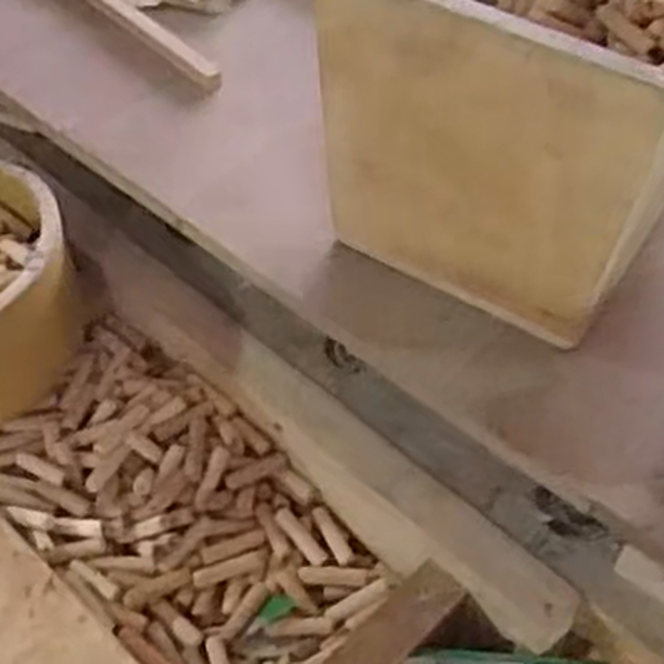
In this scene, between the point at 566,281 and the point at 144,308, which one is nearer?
the point at 566,281

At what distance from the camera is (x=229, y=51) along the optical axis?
93.9cm

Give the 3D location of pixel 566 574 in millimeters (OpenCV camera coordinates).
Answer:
(156, 161, 736)

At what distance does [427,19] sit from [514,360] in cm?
25.9

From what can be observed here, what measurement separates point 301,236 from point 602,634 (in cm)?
34.2

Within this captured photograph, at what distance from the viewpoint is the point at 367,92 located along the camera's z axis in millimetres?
666

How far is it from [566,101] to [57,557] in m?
0.472

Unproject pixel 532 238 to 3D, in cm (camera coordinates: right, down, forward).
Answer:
(12.6, -5.9, 68.2)

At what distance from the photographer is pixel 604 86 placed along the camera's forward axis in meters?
0.566

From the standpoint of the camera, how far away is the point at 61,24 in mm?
962

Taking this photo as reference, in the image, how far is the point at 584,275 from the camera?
0.687m

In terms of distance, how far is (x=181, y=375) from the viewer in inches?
33.98

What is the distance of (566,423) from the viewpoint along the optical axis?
71.7 centimetres

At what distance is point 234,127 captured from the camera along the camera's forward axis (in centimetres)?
89.4

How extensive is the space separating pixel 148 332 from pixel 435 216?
288mm

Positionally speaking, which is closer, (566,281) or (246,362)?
(566,281)

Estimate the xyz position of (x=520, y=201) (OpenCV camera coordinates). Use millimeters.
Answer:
(116, -80, 662)

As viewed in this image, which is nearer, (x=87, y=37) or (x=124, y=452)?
(x=124, y=452)

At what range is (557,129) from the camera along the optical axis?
1.997ft

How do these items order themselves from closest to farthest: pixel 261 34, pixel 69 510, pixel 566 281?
pixel 566 281, pixel 69 510, pixel 261 34

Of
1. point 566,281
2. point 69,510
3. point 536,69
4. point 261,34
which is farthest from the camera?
point 261,34

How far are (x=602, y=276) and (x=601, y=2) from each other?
0.638 ft

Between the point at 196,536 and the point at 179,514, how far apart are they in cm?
2.0
